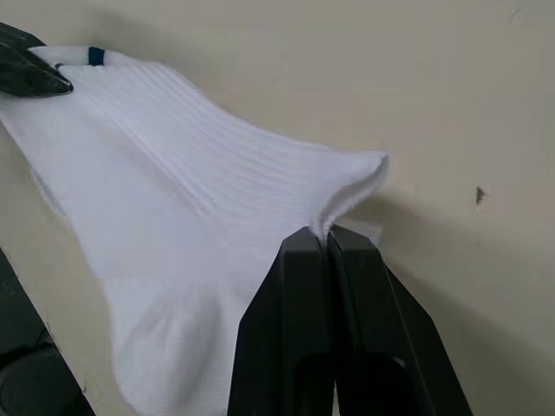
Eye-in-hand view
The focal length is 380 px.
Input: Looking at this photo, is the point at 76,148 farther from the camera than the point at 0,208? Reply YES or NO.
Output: NO.
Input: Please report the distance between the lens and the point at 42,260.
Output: The point at 42,260 sits about 20.4 cm away.
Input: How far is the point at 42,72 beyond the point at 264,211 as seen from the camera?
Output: That's about 6.8 cm.
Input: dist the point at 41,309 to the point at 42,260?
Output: I get 2.7 cm.
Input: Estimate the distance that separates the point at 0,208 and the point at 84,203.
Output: 9.4 cm
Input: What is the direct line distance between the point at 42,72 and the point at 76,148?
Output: 4.1 cm or so.
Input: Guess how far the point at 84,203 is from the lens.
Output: Depth: 18.0 cm.
